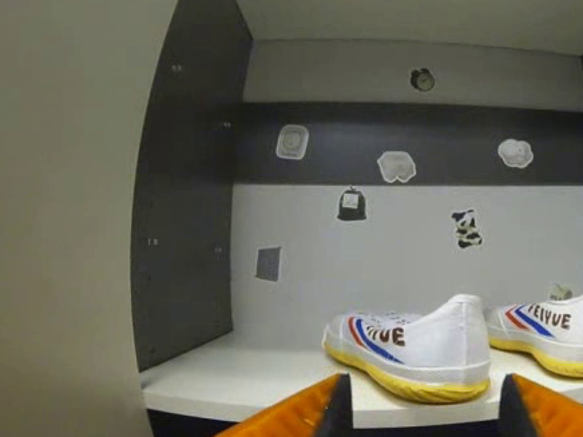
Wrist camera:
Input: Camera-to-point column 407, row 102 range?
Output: approximately 510 mm
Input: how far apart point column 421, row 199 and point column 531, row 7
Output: approximately 301 mm
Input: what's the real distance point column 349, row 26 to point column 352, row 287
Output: approximately 374 mm
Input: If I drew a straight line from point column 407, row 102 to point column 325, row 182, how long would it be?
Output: approximately 156 mm
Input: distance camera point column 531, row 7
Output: approximately 381 mm
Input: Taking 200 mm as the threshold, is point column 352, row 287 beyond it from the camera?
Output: yes
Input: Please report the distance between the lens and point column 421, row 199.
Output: approximately 497 mm
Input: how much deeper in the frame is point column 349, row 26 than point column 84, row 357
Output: approximately 295 mm
